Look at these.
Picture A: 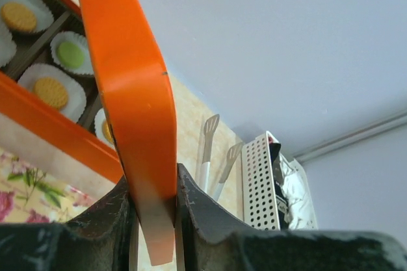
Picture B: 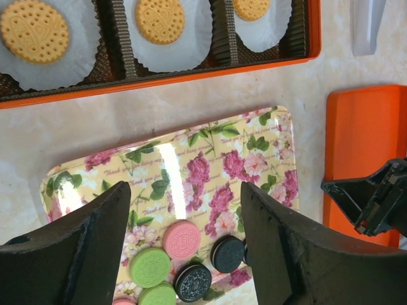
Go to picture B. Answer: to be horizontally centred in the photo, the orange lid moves left.
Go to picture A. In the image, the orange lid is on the left.
